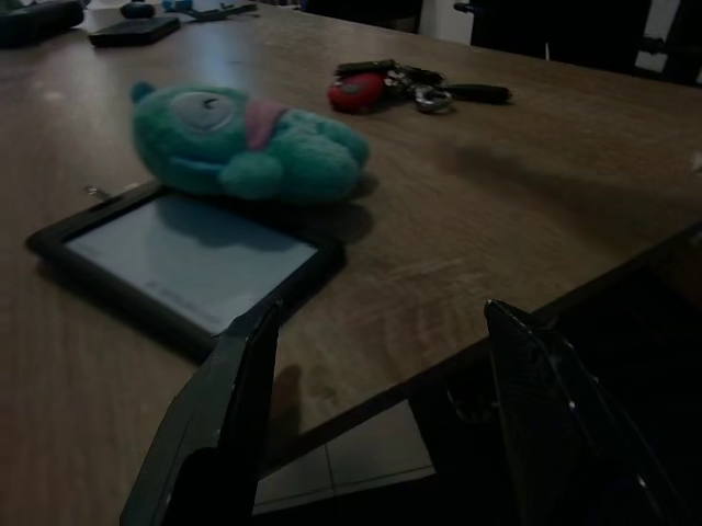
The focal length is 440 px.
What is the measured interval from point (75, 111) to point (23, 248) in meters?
0.207

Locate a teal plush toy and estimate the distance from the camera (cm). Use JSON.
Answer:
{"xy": [247, 143], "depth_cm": 17.6}

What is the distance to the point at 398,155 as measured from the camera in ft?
0.821

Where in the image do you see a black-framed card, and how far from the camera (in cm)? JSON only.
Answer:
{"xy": [187, 263], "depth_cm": 15.9}

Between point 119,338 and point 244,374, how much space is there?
0.261ft

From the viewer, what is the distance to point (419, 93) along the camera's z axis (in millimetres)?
325

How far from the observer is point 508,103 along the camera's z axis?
32.5 centimetres

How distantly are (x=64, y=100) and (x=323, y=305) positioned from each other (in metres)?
0.345

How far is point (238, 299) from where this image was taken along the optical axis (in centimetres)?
14.4

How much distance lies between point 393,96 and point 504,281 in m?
0.226

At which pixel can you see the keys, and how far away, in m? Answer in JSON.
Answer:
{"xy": [389, 86], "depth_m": 0.330}

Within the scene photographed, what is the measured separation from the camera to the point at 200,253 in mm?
164

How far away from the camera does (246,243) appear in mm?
169

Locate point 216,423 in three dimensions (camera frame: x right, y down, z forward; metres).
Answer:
(-0.022, 0.024, 0.068)

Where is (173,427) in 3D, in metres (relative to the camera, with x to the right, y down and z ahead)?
(-0.029, 0.026, 0.069)

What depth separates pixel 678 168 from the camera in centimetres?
22.7

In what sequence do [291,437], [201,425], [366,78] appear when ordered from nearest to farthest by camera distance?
1. [201,425]
2. [291,437]
3. [366,78]

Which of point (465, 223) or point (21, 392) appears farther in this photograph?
point (465, 223)

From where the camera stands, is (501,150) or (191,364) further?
(501,150)

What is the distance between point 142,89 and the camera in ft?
0.626
